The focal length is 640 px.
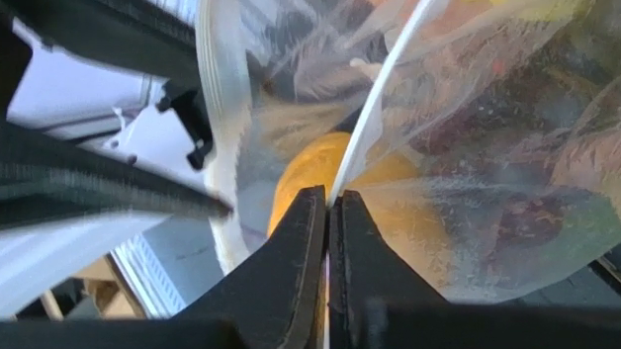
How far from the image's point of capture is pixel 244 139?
0.541 feet

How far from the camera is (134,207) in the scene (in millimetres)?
159

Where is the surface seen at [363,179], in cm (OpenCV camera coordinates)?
(1.2, 0.1, 14.4)

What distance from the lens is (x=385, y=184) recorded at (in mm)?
149

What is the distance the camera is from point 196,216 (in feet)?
0.530

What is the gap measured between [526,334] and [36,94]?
770mm

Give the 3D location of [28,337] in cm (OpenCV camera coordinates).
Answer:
(-1.5, 0.9, 3.5)

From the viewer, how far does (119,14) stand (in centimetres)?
15.4

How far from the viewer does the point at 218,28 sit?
0.521 ft

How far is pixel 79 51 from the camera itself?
7.28 inches

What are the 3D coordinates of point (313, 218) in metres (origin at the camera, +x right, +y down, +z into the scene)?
(0.001, 0.008, 0.124)

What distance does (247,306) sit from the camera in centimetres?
8.3

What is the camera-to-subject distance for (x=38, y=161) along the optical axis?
140 millimetres
